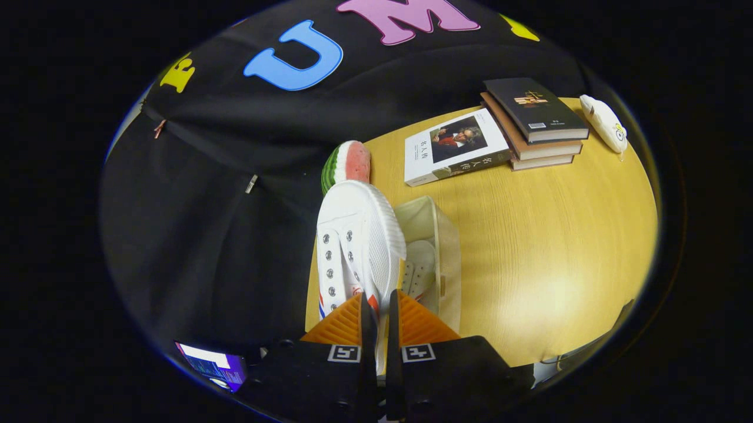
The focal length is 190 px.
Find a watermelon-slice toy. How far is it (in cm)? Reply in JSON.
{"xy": [347, 165], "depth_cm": 52.0}
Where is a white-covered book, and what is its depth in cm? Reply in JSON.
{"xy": [452, 147], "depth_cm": 41.1}
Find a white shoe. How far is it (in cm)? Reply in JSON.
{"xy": [355, 246], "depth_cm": 15.0}
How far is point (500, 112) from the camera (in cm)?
33.3
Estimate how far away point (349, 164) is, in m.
0.524
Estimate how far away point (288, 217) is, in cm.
99.7
